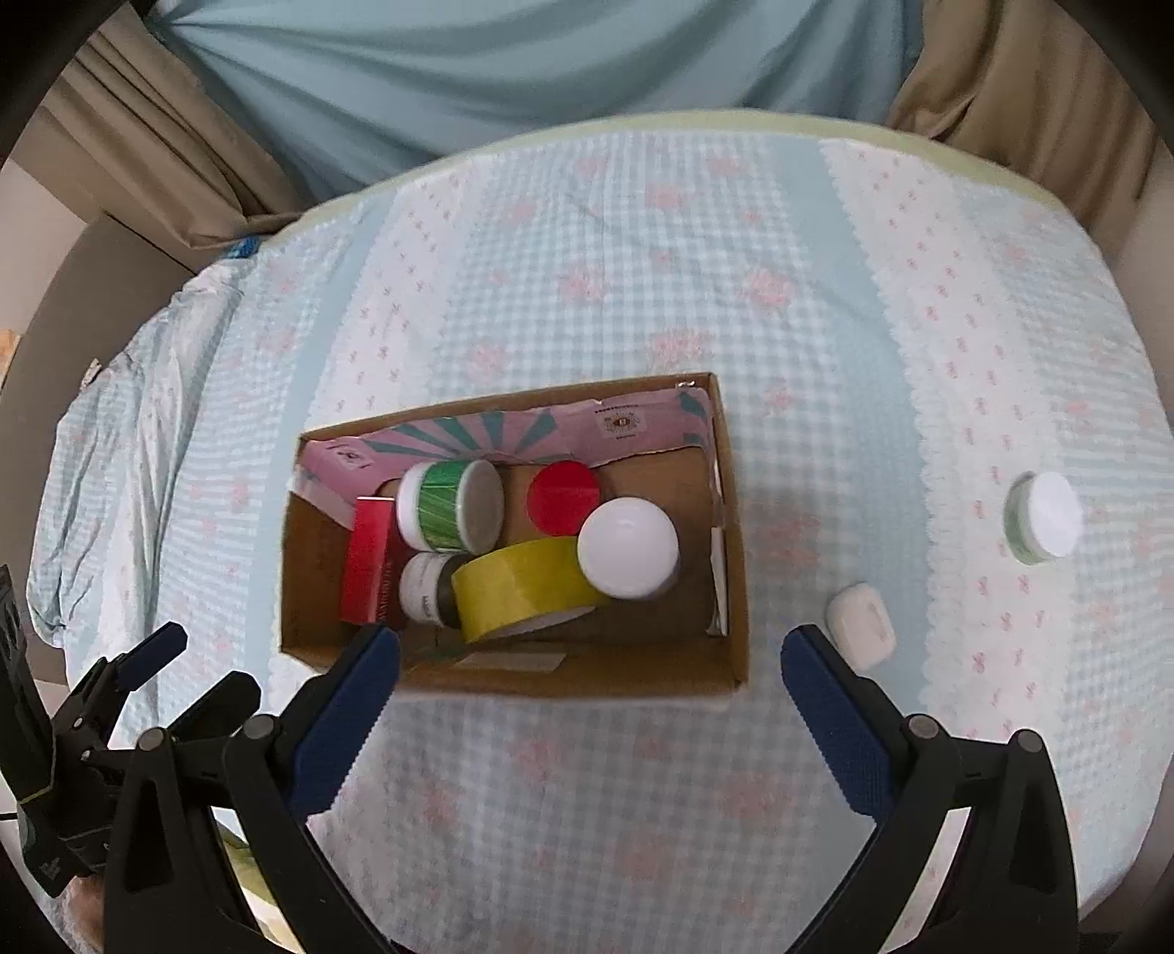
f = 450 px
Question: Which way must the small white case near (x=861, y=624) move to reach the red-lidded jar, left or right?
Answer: left

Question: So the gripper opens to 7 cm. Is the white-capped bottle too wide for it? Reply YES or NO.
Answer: NO

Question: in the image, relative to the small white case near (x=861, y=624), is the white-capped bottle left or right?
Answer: left

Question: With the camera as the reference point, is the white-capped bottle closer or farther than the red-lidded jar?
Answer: closer

